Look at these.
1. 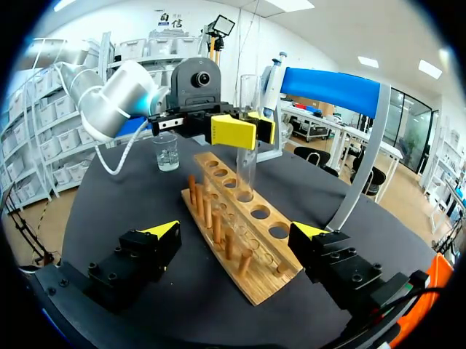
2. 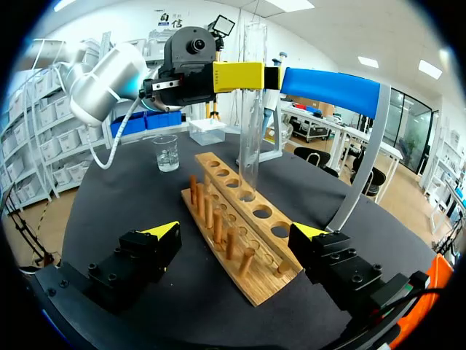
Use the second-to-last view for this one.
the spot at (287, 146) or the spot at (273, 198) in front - The spot at (273, 198).
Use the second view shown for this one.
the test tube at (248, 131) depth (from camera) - 5 inches.
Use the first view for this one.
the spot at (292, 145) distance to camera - 109 inches.
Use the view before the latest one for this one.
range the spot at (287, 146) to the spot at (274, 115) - 97 inches.
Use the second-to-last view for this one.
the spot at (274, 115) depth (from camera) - 16 inches.
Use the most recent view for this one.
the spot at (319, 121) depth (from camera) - 61 inches.
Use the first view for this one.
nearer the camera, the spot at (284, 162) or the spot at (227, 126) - The spot at (227, 126).
